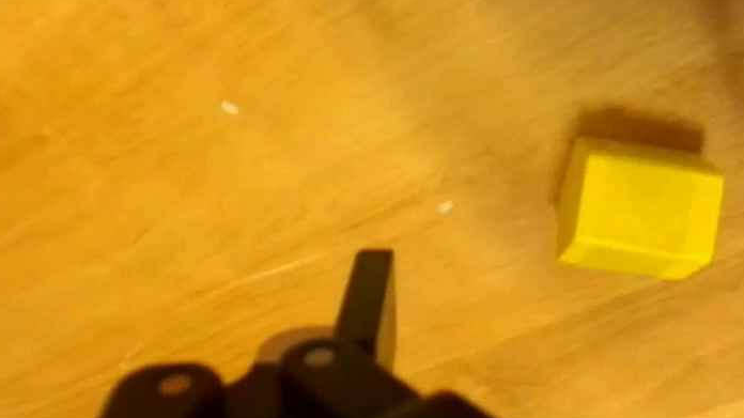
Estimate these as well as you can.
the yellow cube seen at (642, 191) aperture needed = 45 mm.
